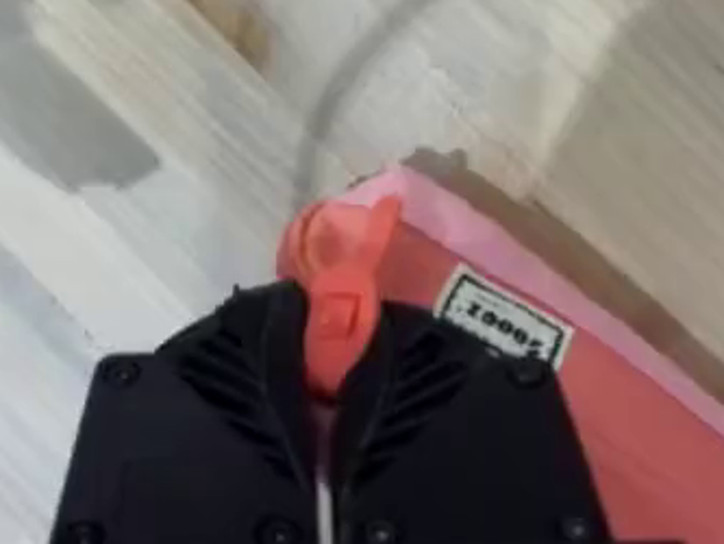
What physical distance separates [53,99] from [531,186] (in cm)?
18.4

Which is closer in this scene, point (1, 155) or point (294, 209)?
point (294, 209)

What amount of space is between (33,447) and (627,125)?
0.290 metres

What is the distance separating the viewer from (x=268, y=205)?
0.291 m

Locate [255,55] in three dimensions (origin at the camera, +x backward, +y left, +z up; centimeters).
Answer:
(-27.4, 3.7, 7.5)

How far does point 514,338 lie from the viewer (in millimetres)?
217

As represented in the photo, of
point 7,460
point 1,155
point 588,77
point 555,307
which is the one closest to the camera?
point 555,307

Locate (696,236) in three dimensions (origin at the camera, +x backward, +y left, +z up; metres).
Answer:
(-0.253, -0.104, 0.011)

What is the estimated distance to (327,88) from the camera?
27.1cm

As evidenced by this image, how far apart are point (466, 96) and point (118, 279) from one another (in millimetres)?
159

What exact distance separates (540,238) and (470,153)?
0.036 m

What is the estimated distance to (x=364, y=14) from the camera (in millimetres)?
259

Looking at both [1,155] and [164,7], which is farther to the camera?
[1,155]

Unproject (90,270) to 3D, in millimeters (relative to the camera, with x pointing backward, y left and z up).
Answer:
(-323, 112, 0)

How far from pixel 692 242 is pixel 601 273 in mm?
29

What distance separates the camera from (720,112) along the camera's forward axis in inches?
9.45

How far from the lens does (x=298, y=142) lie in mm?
280

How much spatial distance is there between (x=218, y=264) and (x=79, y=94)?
3.31 inches

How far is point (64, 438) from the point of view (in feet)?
1.171

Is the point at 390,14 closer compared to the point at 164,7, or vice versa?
the point at 390,14

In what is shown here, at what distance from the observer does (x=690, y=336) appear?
0.864ft

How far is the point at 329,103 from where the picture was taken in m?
0.272

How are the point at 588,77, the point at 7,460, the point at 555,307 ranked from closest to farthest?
the point at 555,307 → the point at 588,77 → the point at 7,460
